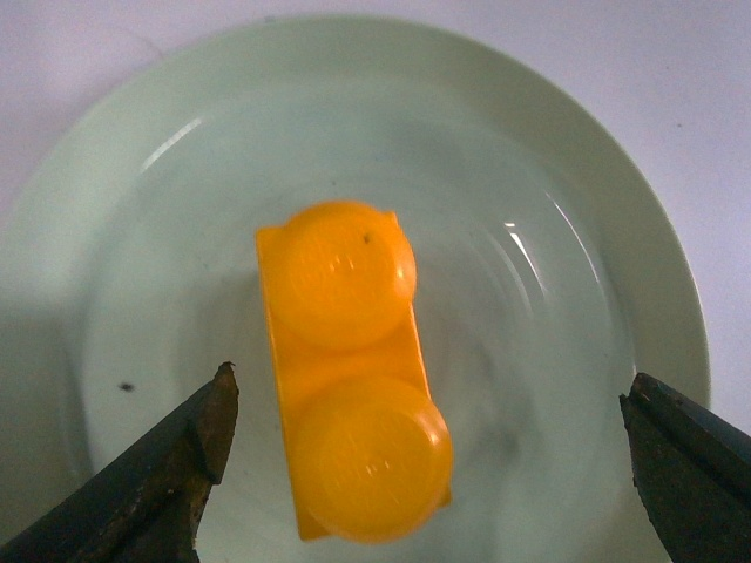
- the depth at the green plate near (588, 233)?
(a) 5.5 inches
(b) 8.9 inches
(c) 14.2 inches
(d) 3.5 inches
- (a) 5.5 inches
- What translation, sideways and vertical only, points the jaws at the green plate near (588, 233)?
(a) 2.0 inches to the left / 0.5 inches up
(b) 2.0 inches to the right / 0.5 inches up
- (b) 2.0 inches to the right / 0.5 inches up
